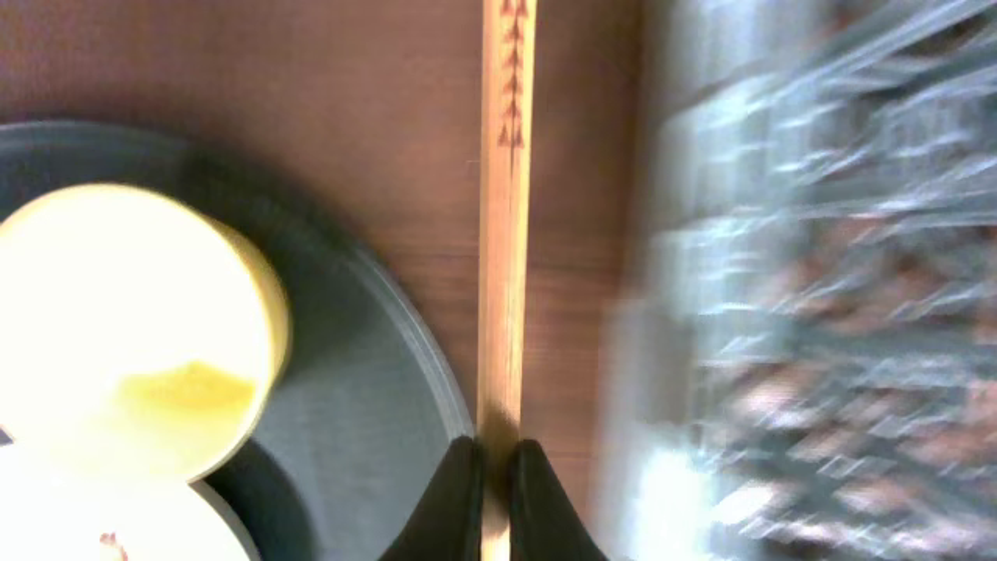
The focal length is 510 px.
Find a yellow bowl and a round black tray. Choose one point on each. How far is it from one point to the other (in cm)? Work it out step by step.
Yellow bowl: at (147, 326), depth ≈ 23.5 cm
Round black tray: at (320, 485), depth ≈ 25.0 cm
Difference across the image ≈ 11.1 cm
Depth difference = 25.0 − 23.5 = 1.5 cm
Distance = √(difference across the image² + depth difference²) = √(11.1² + 1.5²) = 11.2 cm
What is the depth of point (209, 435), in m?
0.223
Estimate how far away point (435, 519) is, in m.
0.063
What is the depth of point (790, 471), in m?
0.237
